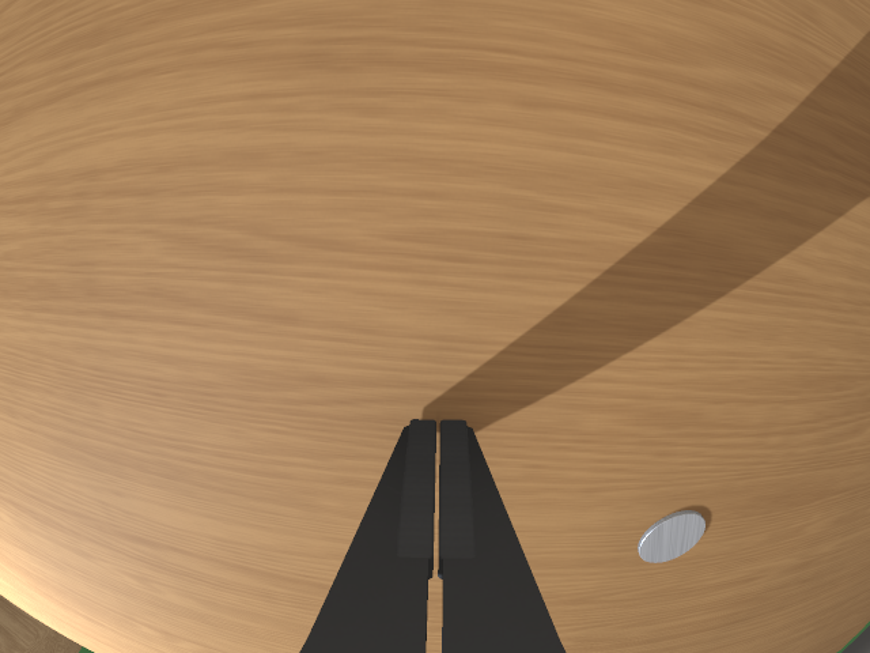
Prompt: what's the in-plane offset to the spot at (23,56) from the tool tip's line
(Unit: inches)
Response: 4.9in left; 4.5in up.

Prompt: How far ahead, along the approach direction, is the spot at (23,56) from the gripper fingers? (Unit: inches)
Response: 0.2in.

Prompt: What is the Euclidean distance from the gripper fingertips to the coin? (Unit: inches)
Response: 3.7in.

